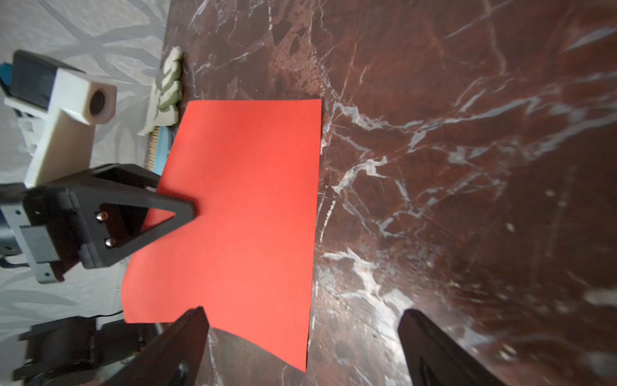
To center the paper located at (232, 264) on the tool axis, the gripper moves 6.4 cm to the left and 5.2 cm down.
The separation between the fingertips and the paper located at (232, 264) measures 11.9 cm.
